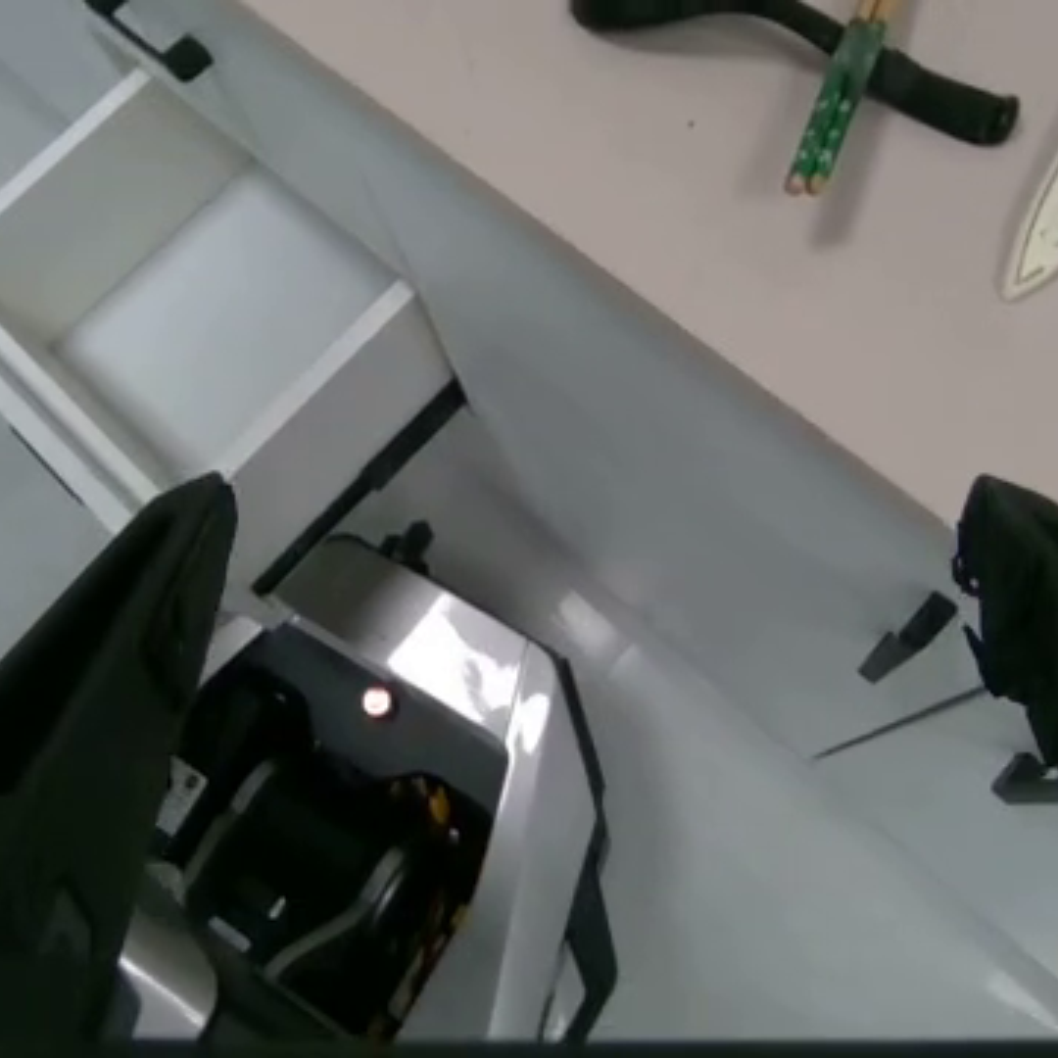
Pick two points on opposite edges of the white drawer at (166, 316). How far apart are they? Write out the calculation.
Actual size ≈ 34.9 cm
Edge pixels: (20, 170), (340, 490)
Size in pixels = √((340 − 20)² + (490 − 170)²) = 453 px
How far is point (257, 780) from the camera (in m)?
0.905
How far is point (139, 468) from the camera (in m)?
0.669
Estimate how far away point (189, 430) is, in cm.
81.8
